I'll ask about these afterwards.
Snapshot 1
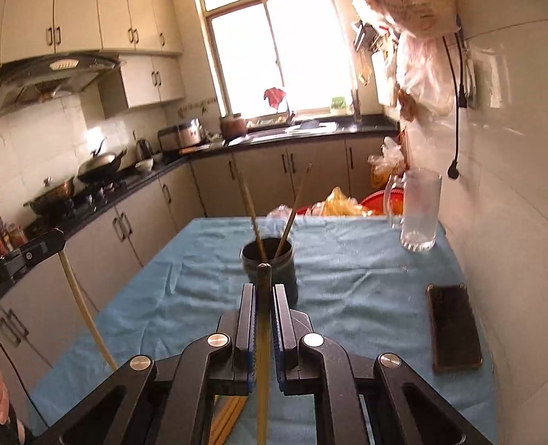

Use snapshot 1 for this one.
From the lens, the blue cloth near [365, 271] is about 43.8 cm away.
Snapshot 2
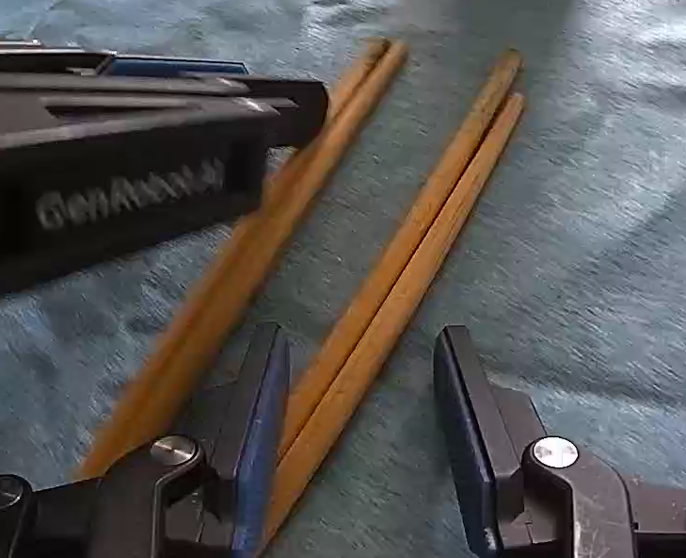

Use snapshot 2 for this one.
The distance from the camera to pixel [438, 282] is 14.4 cm.
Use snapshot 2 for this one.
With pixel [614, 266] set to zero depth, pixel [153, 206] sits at -6.4 cm.
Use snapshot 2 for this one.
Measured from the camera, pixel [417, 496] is 11.9 cm away.
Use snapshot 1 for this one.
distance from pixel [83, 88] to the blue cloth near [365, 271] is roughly 198.0 cm
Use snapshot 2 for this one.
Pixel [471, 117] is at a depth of 16.4 cm.
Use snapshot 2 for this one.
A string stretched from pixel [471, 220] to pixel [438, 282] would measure 2.1 cm.
